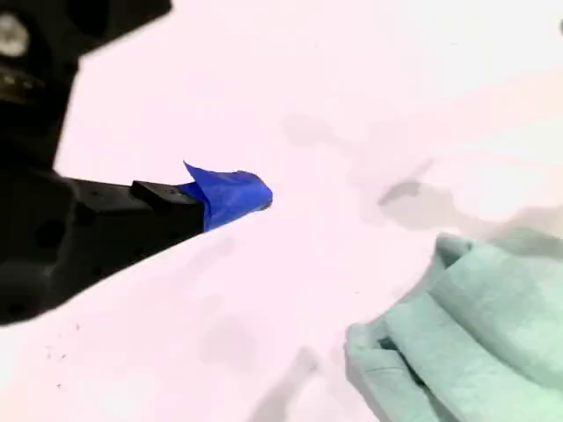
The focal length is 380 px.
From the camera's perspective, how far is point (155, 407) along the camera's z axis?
0.651ft

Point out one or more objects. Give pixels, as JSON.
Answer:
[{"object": "tshirt", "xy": [475, 334]}]

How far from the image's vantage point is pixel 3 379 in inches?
9.69
